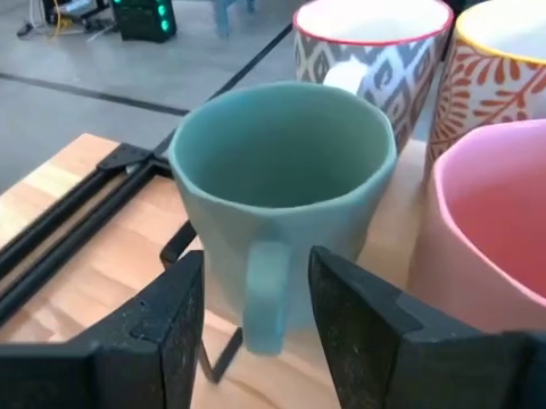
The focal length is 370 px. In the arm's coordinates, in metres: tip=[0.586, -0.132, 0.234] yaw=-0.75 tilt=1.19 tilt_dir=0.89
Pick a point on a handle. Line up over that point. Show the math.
Handle: pixel (269, 261)
Where the gripper would land: (257, 273)
Gap right in the picture ≈ 0.004 m
Gap up in the picture ≈ 0.004 m
Picture right, in the arm's axes = (cos(yaw), sin(yaw)) = (cos(-0.75), sin(-0.75)) = (0.732, -0.682)
Picture up, in the arm's axes = (-sin(yaw), cos(yaw)) = (0.682, 0.732)
Move = gap right × picture right + gap up × picture up = 0.004 × (0.732, -0.682) + 0.004 × (0.682, 0.732) = (0.006, 0.000) m
Goal = tip + move = (0.586, -0.132) + (0.006, 0.000) = (0.592, -0.132) m
Length of the move = √(0.006² + 0.000²) = 0.006 m
Already lined up (within 0.02 m)? 0.006 < 0.02, so yes
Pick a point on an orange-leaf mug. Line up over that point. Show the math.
Orange-leaf mug: pixel (513, 77)
Where the gripper would land: (257, 273)
Gap right in the picture ≈ 0.118 m
Gap up in the picture ≈ 0.082 m
Picture right, in the arm's axes = (cos(yaw), sin(yaw)) = (cos(-0.75), sin(-0.75)) = (0.732, -0.682)
Picture up, in the arm's axes = (-sin(yaw), cos(yaw)) = (0.682, 0.732)
Move = gap right × picture right + gap up × picture up = 0.118 × (0.732, -0.682) + 0.082 × (0.682, 0.732) = (0.142, -0.020) m
Goal = tip + move = (0.586, -0.132) + (0.142, -0.020) = (0.728, -0.152) m
Length of the move = √(0.142² + (-0.020)²) = 0.143 m
Already lined up (within 0.02 m)? 0.143 ≥ 0.02, so no
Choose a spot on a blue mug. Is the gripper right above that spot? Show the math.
Blue mug: pixel (283, 148)
Where the gripper would land: (257, 273)
Gap right in the picture ≈ 0.018 m
Gap up in the picture ≈ 0.075 m
Picture right, in the arm's axes = (cos(yaw), sin(yaw)) = (cos(-0.75), sin(-0.75)) = (0.732, -0.682)
Picture up, in the arm's axes = (-sin(yaw), cos(yaw)) = (0.682, 0.732)
Move = gap right × picture right + gap up × picture up = 0.018 × (0.732, -0.682) + 0.075 × (0.682, 0.732) = (0.064, 0.043) m
Goal = tip + move = (0.586, -0.132) + (0.064, 0.043) = (0.650, -0.089) m
Length of the move = √(0.064² + 0.043²) = 0.077 m
Lined up (within 0.02 m)? 0.077 ≥ 0.02, so no
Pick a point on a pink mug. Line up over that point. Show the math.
Pink mug: pixel (531, 200)
Where the gripper would land: (257, 273)
Gap right in the picture ≈ 0.112 m
Gap up in the picture ≈ 0.041 m
Picture right, in the arm's axes = (cos(yaw), sin(yaw)) = (cos(-0.75), sin(-0.75)) = (0.732, -0.682)
Picture up, in the arm's axes = (-sin(yaw), cos(yaw)) = (0.682, 0.732)
Move = gap right × picture right + gap up × picture up = 0.112 × (0.732, -0.682) + 0.041 × (0.682, 0.732) = (0.110, -0.046) m
Goal = tip + move = (0.586, -0.132) + (0.110, -0.046) = (0.696, -0.178) m
Length of the move = √(0.110² + (-0.046)²) = 0.119 m
Already lined up (within 0.02 m)? 0.119 ≥ 0.02, so no
